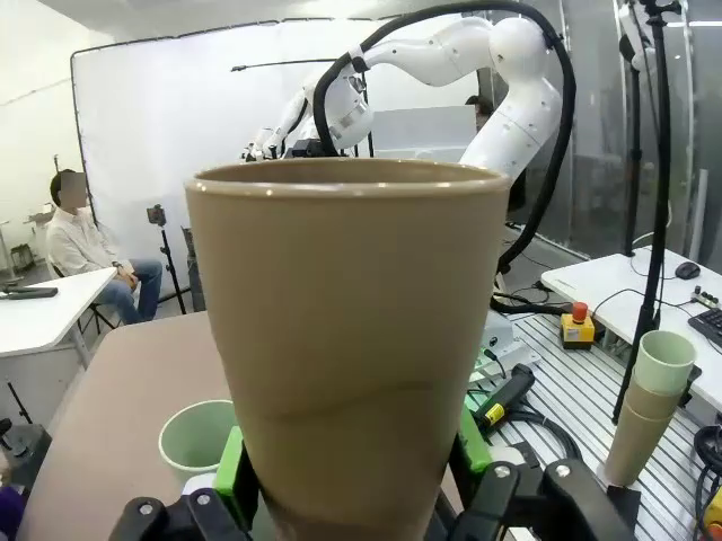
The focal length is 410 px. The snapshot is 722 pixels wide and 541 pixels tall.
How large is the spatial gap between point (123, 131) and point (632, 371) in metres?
3.204

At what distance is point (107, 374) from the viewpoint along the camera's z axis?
2.102 feet

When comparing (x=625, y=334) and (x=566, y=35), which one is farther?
(x=566, y=35)

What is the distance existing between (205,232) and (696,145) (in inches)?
97.92

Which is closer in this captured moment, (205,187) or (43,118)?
(205,187)

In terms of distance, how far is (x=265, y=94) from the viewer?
285.2 centimetres

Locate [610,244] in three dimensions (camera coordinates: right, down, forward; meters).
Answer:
(1.716, -0.233, 2.369)

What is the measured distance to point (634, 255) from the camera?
1.043 m

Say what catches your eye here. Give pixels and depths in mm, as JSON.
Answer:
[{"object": "tan cup", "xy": [344, 337], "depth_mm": 69}]

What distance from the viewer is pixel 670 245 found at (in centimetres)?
188.3

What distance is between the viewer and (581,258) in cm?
267.2

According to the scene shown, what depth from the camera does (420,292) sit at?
6.8 cm

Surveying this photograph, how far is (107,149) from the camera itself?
2.555 m

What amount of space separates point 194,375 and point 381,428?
0.633m

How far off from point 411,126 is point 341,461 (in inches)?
87.12

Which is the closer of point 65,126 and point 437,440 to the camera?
point 437,440

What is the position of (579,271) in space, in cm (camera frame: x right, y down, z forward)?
(61.3, -2.1, 100.4)

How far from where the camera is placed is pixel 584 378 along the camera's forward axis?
71.7 centimetres
